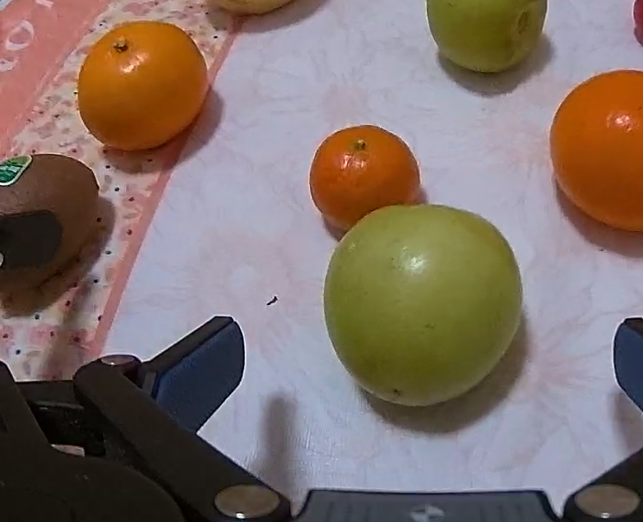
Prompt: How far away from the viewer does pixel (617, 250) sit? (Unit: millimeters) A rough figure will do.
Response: 191 mm

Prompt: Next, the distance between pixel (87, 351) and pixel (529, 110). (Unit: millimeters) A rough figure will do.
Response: 195 mm

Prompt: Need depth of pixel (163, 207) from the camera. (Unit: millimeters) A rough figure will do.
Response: 243 mm

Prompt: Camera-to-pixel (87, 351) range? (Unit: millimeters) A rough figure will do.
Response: 212 mm

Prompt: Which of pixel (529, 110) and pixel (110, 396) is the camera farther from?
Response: pixel (529, 110)

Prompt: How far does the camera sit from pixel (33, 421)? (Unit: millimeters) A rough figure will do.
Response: 78 mm

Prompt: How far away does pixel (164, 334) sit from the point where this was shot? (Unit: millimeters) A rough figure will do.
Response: 209 mm

